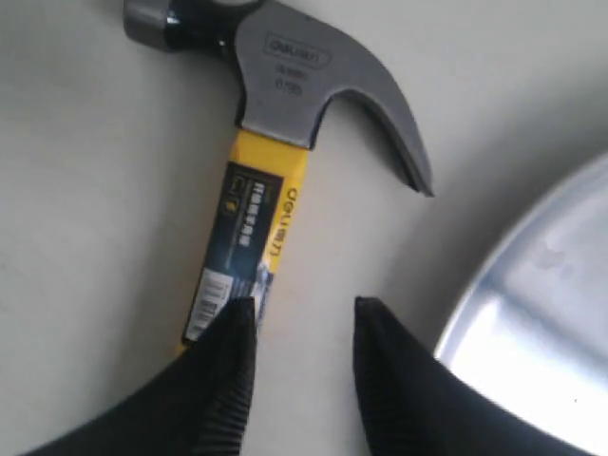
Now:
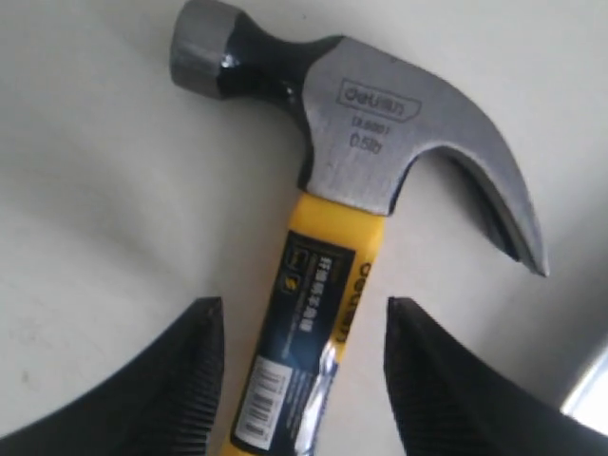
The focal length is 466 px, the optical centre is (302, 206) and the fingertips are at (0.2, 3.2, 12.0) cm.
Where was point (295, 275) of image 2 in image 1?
[234, 198]
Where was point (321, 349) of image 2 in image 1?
[257, 260]
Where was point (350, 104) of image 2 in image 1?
[274, 53]
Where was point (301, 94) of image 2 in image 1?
[234, 45]
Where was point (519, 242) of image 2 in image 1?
[414, 171]
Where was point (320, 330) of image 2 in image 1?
[256, 244]
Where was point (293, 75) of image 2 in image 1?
[226, 29]
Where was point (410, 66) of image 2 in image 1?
[321, 24]
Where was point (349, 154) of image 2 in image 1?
[275, 96]
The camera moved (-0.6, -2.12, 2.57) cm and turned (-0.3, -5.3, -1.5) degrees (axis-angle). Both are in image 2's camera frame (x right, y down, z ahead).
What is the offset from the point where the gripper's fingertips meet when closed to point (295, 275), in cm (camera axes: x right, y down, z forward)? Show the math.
Match in image 1: (234, 198)
Lens distortion: small
Corrected for the turn = (234, 198) rotated by (0.3, 5.3, 1.5) degrees = (278, 194)
Shift in y = 194 − 275 = -81 px
Pixels from centre = 194 − 206 = -12 px
Depth = (focal length × move down − pixels from centre × move ahead) ÷ shift = (466 × (-2.12) − (-12) × 2.57) ÷ (-81) = (-987.92 − (-30.84)) ÷ (-81) = -957.08 ÷ (-81) = 11.8 cm
Right of the camera = (x − centre x) × depth ÷ focal length = (295 − 302) × 11.8 ÷ 466 = -0.2 cm
Down from the camera = (y − centre y) × depth ÷ focal length = (275 − 206) × 11.8 ÷ 466 = 1.7 cm
Offset = (right, down, depth) − fingertips = (-0.2, 1.7, 11.8) − (0.2, 3.2, 12.0) = (-0.4, -1.5, -0.2) cm
Between the fingers? maybe
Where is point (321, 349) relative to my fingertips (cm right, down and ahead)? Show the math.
Match in image 1: (257, 260)
Lens distortion: small
Corrected for the turn = (257, 260) rotated by (0.3, 5.3, 1.5) degrees = (299, 257)
Shift in y = 257 − 349 = -92 px
Pixels from centre = 257 − 206 = 51 px
Depth = (focal length × move down − pixels from centre × move ahead) ÷ shift = (466 × (-2.12) − 51 × 2.57) ÷ (-92) = (-987.92 − 131.07) ÷ (-92) = -1118.99 ÷ (-92) = 12.2 cm
Right of the camera = (x − centre x) × depth ÷ focal length = (321 − 302) × 12.2 ÷ 466 = 0.5 cm
Down from the camera = (y − centre y) × depth ÷ focal length = (349 − 206) × 12.2 ÷ 466 = 3.7 cm
Offset = (right, down, depth) − fingertips = (0.5, 3.7, 12.2) − (0.2, 3.2, 12.0) = (0.3, 0.5, 0.2) cm
Between the fingers? yes
